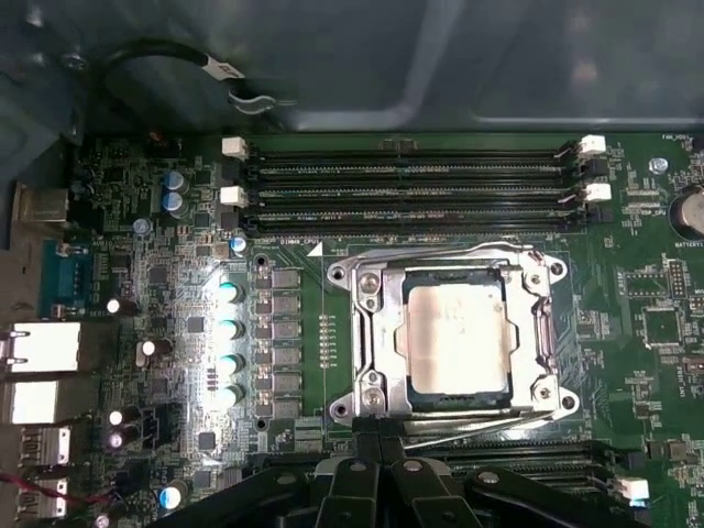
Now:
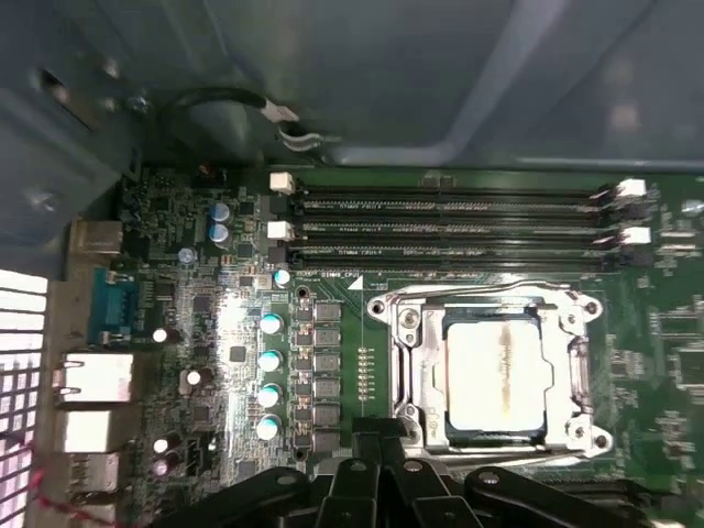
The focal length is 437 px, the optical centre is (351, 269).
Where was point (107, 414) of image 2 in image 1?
[54, 384]
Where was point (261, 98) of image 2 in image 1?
[201, 54]
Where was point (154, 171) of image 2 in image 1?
[107, 141]
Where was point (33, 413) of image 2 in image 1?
out of view
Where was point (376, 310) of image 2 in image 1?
[337, 276]
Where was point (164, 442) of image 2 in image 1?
[118, 414]
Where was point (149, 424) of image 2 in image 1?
[106, 398]
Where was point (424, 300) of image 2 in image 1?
[385, 265]
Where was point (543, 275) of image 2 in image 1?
[507, 236]
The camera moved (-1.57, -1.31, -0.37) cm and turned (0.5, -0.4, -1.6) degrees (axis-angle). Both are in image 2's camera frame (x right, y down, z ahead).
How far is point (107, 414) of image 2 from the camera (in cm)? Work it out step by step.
Same point in image 1: (54, 384)
Lens distortion: small
Without the rotation = (54, 384) rotated by (-0.5, 0.4, 1.6) degrees = (55, 379)
Parallax in x = 55 - 107 = -52 px
Pixels from centre = 55 - 351 = -296 px
Depth = (focal length * move right - pixels from centre * move ahead) / parallax = (437 * (-1.57) - (-296) * (-0.37)) / (-52) = (-686.09 - 109.52) / (-52) = -795.61 / (-52) = 15.3 cm
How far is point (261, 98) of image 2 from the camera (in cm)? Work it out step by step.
Same point in image 1: (201, 54)
Lens distortion: small
Without the rotation = (201, 54) rotated by (-0.5, 0.4, 1.6) degrees = (211, 55)
Parallax in x = 211 - 261 = -50 px
Pixels from centre = 211 - 351 = -140 px
Depth = (focal length * move right - pixels from centre * move ahead) / parallax = (437 * (-1.57) - (-140) * (-0.37)) / (-50) = (-686.09 - 51.8) / (-50) = -737.89 / (-50) = 14.8 cm
